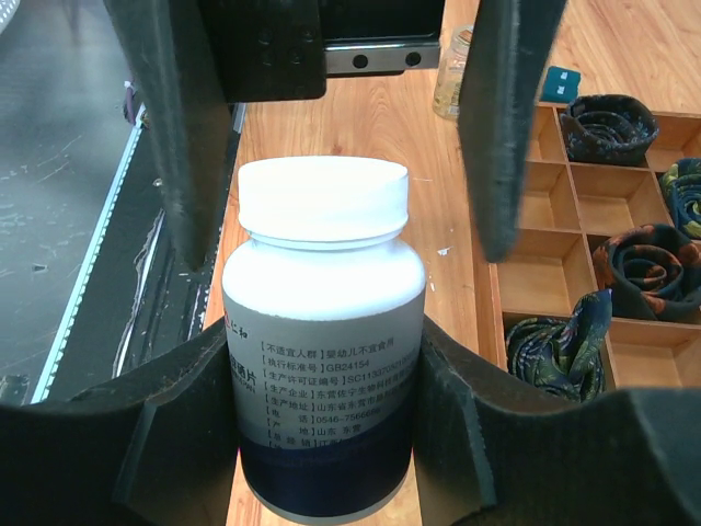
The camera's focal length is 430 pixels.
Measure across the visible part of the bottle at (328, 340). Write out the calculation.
True span ~ 4.4 cm
Endpoints: (228, 340), (420, 340)
Span in pixels = 420 - 228 = 192 px
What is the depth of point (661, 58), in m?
0.585
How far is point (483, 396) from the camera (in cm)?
7.4
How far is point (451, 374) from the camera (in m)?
0.087
